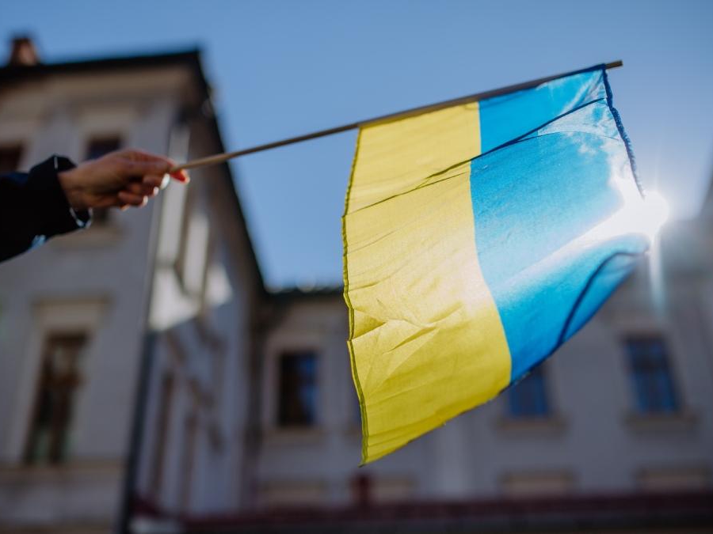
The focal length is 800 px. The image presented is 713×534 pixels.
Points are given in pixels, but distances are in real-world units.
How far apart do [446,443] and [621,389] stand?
4.26 metres

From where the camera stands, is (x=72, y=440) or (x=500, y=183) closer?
(x=500, y=183)

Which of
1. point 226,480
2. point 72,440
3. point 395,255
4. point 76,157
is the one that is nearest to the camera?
point 395,255

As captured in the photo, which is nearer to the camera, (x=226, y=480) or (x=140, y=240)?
(x=140, y=240)

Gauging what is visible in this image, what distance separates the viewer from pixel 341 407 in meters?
19.4

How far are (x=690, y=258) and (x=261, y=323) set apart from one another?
1075 centimetres

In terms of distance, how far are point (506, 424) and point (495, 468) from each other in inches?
41.4

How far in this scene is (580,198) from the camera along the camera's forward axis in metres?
3.84

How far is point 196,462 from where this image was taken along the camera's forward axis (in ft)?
48.1

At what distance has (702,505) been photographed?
38.4 feet

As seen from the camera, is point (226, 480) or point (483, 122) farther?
point (226, 480)

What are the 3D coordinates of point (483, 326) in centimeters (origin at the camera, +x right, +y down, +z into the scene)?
(57, 27, 362)

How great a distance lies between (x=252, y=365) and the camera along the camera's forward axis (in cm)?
2004

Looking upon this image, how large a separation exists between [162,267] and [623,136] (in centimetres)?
1039

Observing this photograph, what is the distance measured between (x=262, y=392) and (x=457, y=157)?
54.0 feet

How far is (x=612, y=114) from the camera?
377 centimetres

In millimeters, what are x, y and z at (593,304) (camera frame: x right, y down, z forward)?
(1131, 178, 3881)

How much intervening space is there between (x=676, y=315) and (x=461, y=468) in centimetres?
645

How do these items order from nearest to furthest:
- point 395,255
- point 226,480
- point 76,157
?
point 395,255 → point 76,157 → point 226,480

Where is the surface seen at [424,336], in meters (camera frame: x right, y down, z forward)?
(0.30, 0.31, 3.54)

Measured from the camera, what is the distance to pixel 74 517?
35.7 ft

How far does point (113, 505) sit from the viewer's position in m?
10.9

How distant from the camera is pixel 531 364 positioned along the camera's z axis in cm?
367
